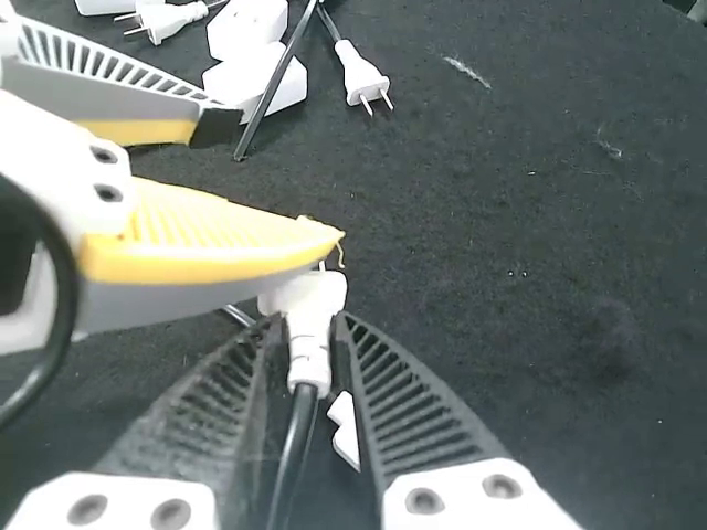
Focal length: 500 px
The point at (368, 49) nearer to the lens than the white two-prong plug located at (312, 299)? No.
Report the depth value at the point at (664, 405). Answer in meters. 0.217 m.
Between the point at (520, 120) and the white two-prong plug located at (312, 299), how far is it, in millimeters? 212 mm.
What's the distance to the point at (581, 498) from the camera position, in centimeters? 19.6 cm.
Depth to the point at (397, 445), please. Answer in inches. 3.4 in.
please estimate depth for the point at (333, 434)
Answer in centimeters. 20.0 cm.
